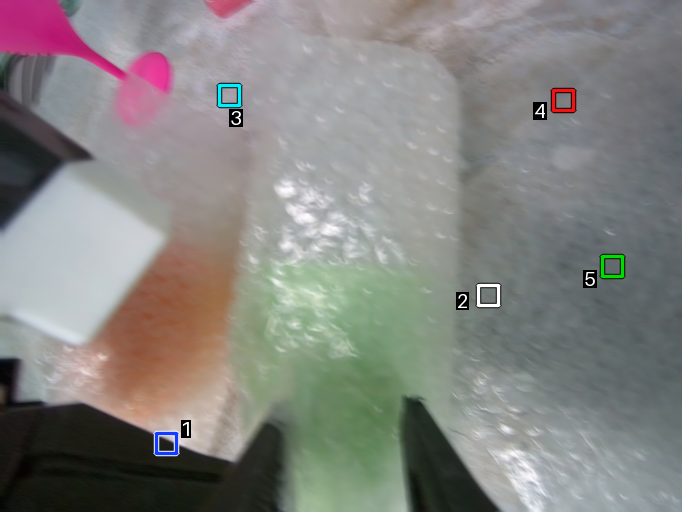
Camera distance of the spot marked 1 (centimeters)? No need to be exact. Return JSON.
{"answer_cm": 10}

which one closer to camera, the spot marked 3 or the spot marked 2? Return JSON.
{"answer": "spot marked 2"}

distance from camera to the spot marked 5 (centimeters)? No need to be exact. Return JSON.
{"answer_cm": 14}

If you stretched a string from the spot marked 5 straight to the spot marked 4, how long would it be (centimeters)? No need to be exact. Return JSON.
{"answer_cm": 9}

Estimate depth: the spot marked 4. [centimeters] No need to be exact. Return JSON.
{"answer_cm": 16}

